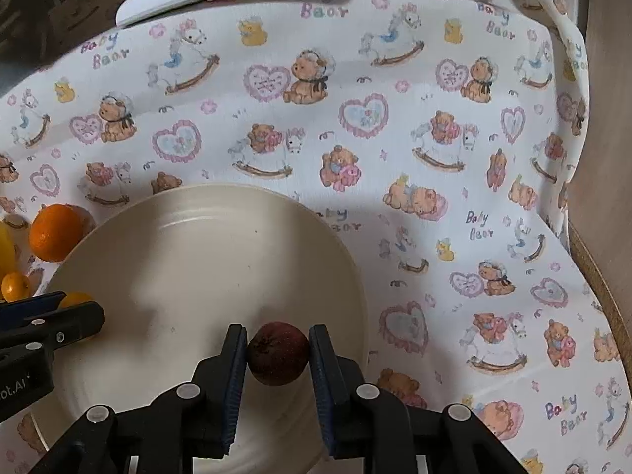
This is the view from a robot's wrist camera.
If every pixel's y were replaced by height minus y, which side would the cream plate at (190, 261) land on, right or left? left
Splitting the photo down the middle, which half would be safe to throw away if the part of the cloth at (432, 143) is needed, right or left? left
